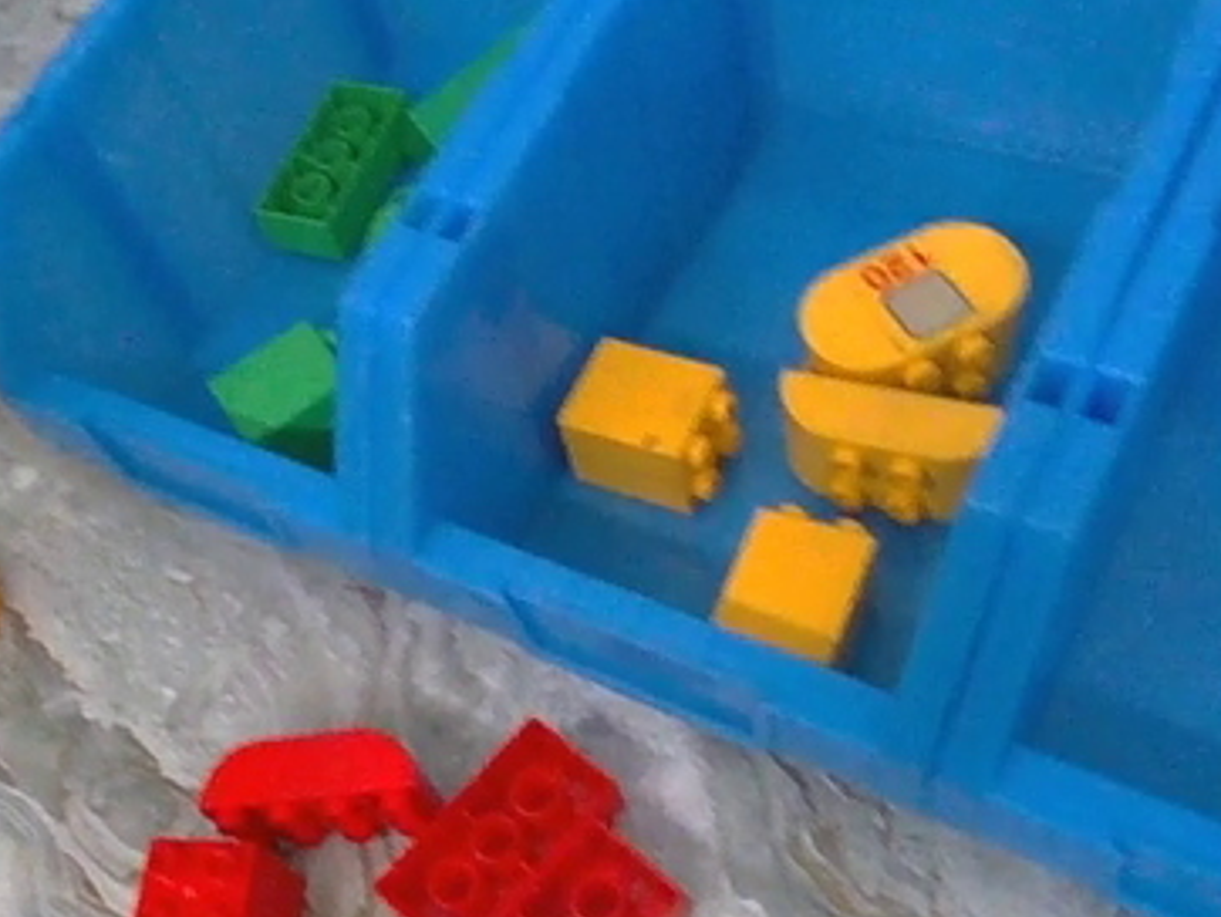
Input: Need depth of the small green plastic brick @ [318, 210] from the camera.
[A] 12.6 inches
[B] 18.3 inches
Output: B
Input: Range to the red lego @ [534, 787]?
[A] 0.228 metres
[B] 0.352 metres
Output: B
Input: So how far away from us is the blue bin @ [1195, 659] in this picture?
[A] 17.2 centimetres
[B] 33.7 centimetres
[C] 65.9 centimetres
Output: B
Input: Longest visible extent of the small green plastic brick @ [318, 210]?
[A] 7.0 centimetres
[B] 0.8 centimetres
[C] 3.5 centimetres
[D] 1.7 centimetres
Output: A
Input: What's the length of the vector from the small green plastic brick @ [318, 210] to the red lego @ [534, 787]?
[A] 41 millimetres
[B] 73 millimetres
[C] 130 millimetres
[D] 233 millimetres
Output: D
